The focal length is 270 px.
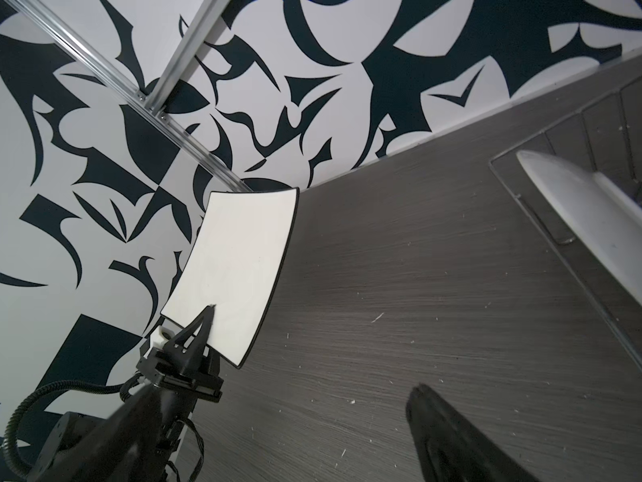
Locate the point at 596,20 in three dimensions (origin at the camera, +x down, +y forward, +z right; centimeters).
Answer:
(-27.1, 41.3, 35.7)

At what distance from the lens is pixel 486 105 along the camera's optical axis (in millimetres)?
520

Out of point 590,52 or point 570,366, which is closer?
point 570,366

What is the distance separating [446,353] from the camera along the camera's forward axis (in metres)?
0.35

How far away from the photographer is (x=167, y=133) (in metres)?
0.68

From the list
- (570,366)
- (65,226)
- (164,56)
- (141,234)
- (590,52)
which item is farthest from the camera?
(141,234)

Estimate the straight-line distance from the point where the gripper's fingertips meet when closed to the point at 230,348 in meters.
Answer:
0.27

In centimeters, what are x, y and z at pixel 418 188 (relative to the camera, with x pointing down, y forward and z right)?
(-8.7, 50.8, 16.7)

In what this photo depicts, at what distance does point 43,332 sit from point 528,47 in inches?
36.68

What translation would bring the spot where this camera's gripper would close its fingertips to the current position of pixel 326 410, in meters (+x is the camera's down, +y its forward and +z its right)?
(0.182, 0.307, 0.019)

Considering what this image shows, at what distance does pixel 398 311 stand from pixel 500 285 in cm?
12.6

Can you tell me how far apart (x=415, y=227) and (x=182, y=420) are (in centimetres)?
42.6

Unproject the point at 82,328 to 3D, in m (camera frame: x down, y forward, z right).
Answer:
(0.168, 0.490, -0.490)

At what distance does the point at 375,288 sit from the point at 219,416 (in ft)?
1.30

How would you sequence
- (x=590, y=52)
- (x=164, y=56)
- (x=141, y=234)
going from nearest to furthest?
(x=590, y=52), (x=164, y=56), (x=141, y=234)

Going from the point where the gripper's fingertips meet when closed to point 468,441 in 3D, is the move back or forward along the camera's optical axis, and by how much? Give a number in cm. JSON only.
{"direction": "back", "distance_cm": 2.1}

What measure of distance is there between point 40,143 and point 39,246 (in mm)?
198

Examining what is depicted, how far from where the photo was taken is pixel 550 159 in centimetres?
21.8

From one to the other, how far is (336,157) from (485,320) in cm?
46.7

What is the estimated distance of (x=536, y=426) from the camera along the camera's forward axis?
27.7cm

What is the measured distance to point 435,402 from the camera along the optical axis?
0.09 m

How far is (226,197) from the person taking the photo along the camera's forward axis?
0.44 meters

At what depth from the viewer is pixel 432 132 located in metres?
0.58

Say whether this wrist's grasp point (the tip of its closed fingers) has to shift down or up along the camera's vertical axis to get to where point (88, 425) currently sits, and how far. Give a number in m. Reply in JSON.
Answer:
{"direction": "down", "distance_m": 0.128}

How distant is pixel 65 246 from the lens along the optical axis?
1.599 feet

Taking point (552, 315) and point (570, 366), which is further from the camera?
point (552, 315)

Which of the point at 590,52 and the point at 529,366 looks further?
the point at 590,52
